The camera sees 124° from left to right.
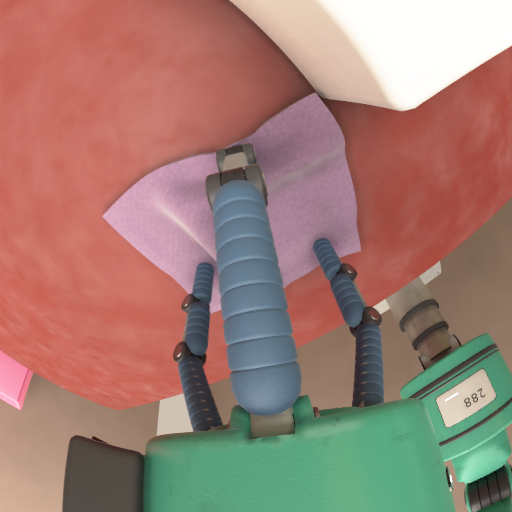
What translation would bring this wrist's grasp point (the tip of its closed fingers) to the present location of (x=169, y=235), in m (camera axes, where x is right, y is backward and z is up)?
(-0.069, -0.003, -0.001)

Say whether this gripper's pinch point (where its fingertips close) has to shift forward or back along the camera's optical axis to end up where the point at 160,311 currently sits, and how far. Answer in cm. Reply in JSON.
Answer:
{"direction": "forward", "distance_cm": 6.5}

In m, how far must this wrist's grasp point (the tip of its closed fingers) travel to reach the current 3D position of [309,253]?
0.055

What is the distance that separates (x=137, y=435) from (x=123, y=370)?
4.227 ft

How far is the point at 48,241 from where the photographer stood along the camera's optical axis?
0.558 feet

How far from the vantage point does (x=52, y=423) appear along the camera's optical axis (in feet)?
2.282

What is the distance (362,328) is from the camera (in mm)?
125

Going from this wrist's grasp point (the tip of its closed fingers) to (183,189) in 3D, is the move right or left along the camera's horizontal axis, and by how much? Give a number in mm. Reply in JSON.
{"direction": "left", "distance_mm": 49}

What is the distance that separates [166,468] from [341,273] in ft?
0.503

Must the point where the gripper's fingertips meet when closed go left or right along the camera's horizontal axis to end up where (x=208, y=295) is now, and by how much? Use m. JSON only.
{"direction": "left", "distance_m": 0.036}

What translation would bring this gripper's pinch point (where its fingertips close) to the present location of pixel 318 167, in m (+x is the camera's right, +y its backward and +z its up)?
(0.042, 0.024, 0.044)

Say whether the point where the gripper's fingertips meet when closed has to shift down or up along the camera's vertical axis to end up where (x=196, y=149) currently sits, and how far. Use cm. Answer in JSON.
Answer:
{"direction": "up", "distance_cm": 5.3}

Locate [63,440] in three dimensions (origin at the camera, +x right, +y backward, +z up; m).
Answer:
(-1.041, -0.680, -0.998)

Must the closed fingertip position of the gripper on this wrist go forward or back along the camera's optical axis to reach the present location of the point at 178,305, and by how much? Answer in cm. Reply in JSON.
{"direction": "forward", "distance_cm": 6.1}

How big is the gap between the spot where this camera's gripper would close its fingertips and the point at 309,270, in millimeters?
68

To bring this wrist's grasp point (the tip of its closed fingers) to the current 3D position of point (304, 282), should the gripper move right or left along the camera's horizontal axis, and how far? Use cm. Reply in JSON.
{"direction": "right", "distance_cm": 4.7}

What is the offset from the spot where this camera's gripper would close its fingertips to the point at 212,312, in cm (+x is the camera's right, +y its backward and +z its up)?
(-4.6, -6.2, -7.6)

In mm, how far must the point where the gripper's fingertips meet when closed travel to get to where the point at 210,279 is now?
53

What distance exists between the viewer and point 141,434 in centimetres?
108.5

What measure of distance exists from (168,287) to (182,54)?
197 millimetres
